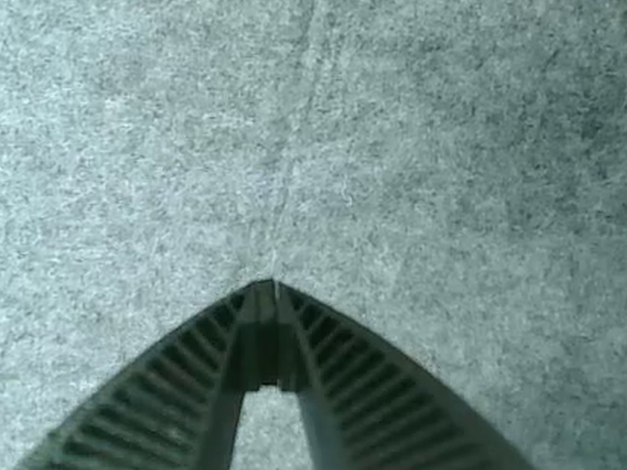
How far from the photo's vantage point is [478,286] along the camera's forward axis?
23.6 cm

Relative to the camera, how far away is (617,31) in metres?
0.221

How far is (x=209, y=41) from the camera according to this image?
23.4 cm

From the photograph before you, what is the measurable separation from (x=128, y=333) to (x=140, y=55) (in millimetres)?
99

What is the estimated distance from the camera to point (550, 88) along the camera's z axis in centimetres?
22.6

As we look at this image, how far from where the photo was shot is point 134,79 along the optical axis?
0.781 feet

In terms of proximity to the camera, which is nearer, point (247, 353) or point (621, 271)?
point (247, 353)

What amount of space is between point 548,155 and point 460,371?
8.0 cm

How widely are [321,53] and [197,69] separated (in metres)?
0.044

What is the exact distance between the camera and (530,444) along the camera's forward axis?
0.796ft

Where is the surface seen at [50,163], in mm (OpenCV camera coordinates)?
(-94, -26, 245)

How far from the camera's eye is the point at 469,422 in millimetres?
94

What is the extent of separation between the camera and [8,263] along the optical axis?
252 millimetres

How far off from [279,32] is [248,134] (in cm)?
3.6

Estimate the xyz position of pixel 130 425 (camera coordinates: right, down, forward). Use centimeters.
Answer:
(-2.5, 2.5, 9.5)

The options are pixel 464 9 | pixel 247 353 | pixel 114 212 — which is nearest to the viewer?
pixel 247 353

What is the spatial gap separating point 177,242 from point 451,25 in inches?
4.75

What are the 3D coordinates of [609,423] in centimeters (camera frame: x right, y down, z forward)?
(10.0, 6.4, 23.9)

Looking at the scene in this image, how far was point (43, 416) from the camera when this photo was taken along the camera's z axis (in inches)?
10.17

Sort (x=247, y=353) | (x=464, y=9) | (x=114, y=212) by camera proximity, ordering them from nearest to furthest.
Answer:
(x=247, y=353), (x=464, y=9), (x=114, y=212)

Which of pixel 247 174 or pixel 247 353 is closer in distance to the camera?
pixel 247 353

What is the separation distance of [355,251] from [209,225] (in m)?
0.052

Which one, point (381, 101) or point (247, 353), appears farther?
point (381, 101)
